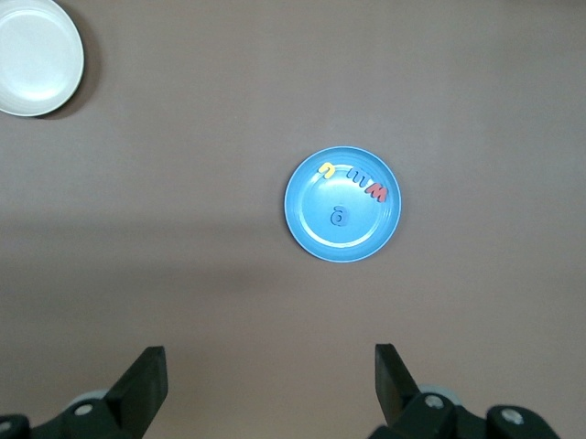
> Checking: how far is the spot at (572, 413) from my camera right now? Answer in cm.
66
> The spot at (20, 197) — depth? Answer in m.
0.62
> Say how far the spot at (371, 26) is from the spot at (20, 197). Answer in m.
0.68
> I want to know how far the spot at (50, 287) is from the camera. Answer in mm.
636
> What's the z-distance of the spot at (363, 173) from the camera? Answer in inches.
24
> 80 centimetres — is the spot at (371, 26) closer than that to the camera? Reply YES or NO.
YES.
